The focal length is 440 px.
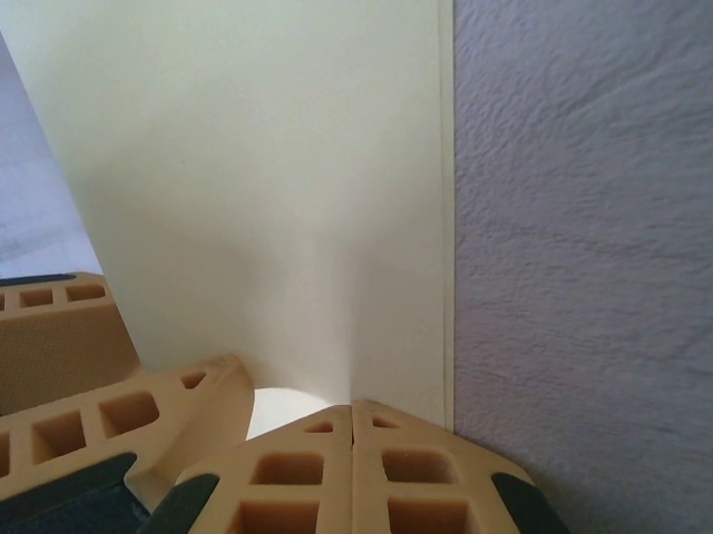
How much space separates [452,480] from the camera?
0.07 m

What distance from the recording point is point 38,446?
3.02 inches

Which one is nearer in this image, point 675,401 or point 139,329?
point 675,401

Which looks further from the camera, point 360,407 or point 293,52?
point 360,407

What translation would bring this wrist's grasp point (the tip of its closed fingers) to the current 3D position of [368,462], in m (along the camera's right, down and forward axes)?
(0.001, -0.004, -0.027)

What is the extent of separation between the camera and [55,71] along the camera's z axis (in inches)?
3.39

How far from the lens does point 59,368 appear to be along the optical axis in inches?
4.68

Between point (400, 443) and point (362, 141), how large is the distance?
0.160ft

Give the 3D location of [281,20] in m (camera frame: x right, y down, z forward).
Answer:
(-0.010, -0.034, 0.061)

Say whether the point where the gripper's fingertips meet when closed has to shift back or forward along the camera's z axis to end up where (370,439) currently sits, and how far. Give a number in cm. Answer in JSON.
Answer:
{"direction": "back", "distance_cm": 2.0}

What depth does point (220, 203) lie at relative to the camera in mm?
85

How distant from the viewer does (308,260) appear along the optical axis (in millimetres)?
79

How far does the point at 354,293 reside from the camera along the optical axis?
0.07 meters

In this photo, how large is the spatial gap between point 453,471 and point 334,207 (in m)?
0.04

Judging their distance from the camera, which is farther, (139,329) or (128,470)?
(139,329)

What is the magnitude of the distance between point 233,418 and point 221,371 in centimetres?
1.1

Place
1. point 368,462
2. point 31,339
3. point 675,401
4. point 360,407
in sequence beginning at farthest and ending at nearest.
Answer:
point 31,339
point 360,407
point 368,462
point 675,401

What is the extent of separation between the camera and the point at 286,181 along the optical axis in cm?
7.4

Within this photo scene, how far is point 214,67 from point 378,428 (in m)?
0.07

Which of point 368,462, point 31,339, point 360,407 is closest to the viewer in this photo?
point 368,462

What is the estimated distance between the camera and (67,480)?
0.229ft

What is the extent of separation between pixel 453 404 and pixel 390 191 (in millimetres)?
36

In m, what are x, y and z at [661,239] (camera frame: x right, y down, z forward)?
(0.029, -0.002, 0.042)

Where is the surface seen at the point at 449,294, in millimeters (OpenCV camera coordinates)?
(14, 4, 62)

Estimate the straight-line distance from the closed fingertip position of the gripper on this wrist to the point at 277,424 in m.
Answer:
0.03

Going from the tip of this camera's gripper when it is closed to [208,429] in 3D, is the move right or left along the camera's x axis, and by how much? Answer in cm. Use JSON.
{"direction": "left", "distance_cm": 3.1}

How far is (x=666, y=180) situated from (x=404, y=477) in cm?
5.9
